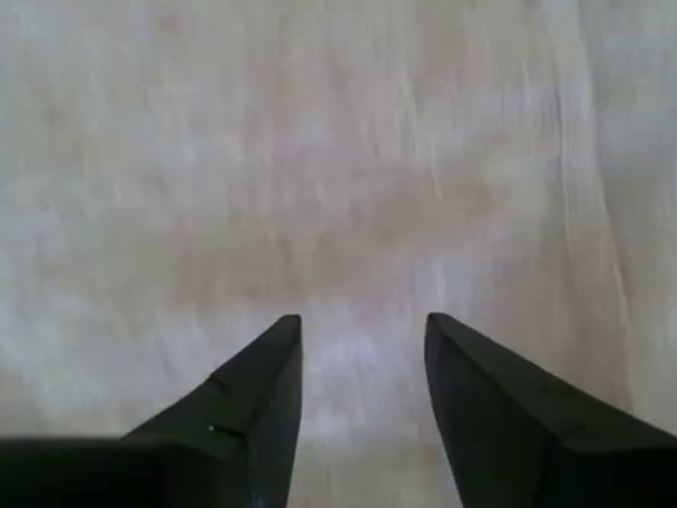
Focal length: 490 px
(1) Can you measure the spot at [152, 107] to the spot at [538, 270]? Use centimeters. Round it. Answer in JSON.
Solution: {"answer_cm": 12}
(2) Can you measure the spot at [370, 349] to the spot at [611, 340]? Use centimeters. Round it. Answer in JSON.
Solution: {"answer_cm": 7}
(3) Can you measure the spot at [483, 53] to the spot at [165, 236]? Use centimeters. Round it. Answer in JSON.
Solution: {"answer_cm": 11}
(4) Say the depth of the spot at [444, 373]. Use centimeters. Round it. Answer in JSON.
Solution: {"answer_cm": 10}
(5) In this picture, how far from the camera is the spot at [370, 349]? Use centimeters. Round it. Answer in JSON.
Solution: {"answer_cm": 14}
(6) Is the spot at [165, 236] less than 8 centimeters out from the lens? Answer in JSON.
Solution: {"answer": false}
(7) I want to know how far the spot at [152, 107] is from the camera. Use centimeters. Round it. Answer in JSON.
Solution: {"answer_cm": 14}
